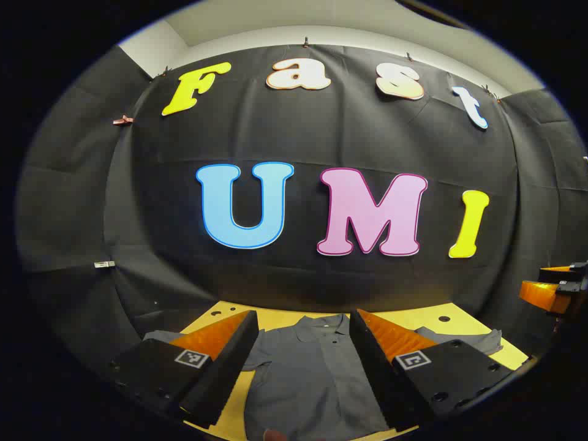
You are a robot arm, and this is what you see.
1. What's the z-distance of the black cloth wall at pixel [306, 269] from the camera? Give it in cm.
Roughly 65.5 centimeters.
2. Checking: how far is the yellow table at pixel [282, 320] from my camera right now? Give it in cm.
It's 66.4 centimeters away.
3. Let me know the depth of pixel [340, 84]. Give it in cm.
About 54.1 centimeters from the camera.
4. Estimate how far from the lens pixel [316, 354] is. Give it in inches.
Estimated at 17.7 inches.
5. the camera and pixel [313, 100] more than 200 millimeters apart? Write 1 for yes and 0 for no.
1
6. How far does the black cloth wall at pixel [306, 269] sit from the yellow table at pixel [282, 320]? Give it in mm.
~258 millimeters
